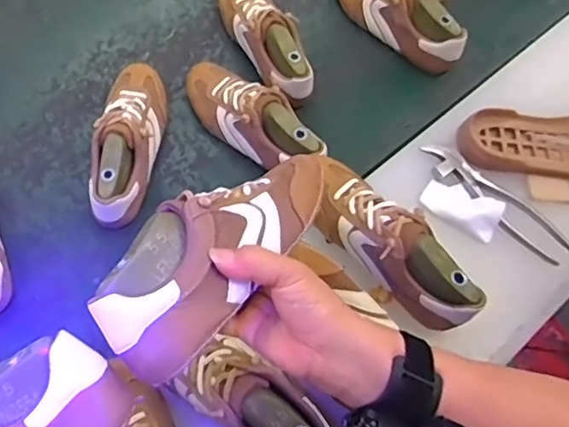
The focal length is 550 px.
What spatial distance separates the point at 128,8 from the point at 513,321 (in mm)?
688

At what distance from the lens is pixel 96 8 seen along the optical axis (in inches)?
32.10

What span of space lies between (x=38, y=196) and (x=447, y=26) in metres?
0.610

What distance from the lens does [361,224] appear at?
0.606 meters

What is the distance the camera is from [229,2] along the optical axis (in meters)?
0.800

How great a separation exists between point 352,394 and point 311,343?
43 millimetres

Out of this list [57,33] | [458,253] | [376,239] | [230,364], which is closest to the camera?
[230,364]

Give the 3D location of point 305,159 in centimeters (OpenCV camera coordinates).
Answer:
(1.6, -4.8, 48.9)

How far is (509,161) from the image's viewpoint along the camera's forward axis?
0.714 meters

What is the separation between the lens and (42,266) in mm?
665

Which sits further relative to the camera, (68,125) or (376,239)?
(68,125)

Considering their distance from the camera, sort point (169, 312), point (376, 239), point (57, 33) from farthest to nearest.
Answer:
1. point (57, 33)
2. point (376, 239)
3. point (169, 312)

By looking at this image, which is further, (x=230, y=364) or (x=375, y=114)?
(x=375, y=114)

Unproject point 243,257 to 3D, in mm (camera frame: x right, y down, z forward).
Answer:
(-30, 30, 394)

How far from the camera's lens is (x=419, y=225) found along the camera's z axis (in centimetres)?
60.4

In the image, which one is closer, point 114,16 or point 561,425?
point 561,425

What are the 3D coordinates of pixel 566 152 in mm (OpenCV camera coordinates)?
(348, -81, 746)

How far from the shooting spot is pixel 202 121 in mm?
761

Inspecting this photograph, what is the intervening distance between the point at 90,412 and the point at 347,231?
34.5cm

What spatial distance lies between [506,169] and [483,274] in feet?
0.430

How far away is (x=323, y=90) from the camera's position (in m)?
0.826

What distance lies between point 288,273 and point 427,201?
360 mm

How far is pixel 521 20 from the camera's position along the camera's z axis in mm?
965
